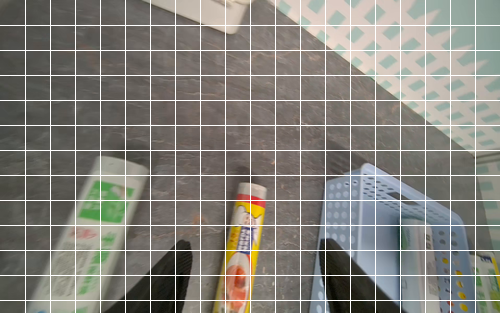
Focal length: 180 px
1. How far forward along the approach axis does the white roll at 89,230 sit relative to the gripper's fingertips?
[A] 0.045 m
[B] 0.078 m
[A] 0.045 m
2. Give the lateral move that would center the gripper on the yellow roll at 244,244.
0.009 m left.
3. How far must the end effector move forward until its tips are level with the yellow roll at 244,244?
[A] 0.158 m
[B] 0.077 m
[B] 0.077 m
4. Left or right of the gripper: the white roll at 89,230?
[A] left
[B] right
[A] left
